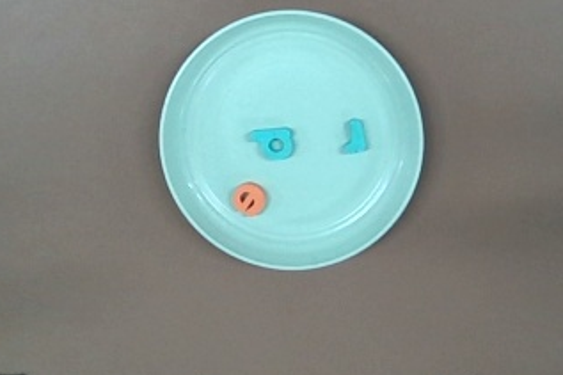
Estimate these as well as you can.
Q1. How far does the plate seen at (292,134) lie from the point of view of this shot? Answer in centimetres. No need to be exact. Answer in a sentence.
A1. From where the picture was taken, the plate seen at (292,134) is about 54 centimetres away.

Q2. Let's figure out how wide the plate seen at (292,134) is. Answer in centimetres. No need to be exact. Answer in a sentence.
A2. The plate seen at (292,134) is approximately 20 centimetres in width.

